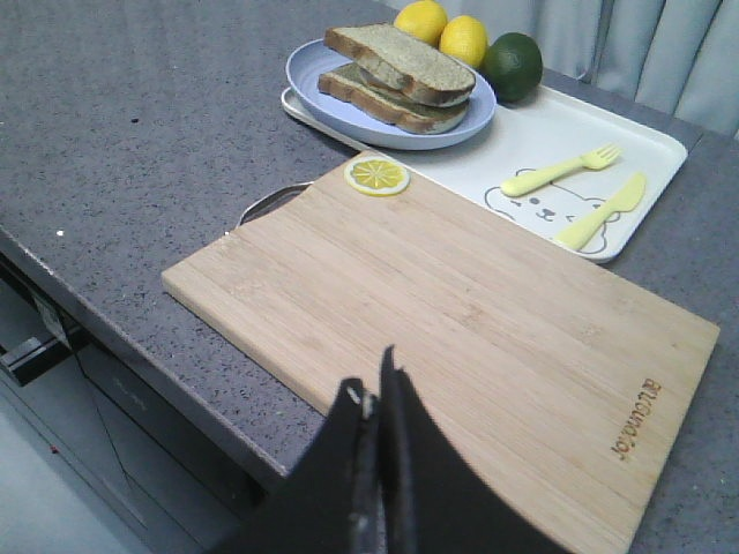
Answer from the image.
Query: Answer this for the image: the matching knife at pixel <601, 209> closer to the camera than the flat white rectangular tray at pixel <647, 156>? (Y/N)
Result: Y
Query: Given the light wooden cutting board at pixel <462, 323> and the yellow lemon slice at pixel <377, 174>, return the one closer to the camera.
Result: Going with the light wooden cutting board.
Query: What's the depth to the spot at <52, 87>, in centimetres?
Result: Its depth is about 58.7 centimetres.
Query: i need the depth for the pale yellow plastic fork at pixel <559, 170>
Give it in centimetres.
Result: Depth: 55.7 centimetres.
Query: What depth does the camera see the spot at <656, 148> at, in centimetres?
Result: Maybe 62.2 centimetres.
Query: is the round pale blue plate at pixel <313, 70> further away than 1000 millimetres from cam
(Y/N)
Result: N
